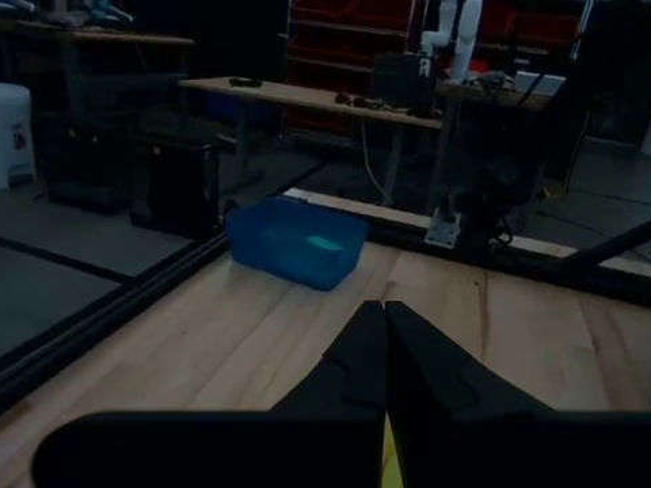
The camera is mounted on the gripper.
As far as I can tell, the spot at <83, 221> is 8.7 ft from the camera.
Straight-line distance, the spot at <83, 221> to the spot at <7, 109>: 3.0 ft.
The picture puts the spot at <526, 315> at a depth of 1.9 ft.
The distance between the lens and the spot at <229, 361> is 1.5 ft.
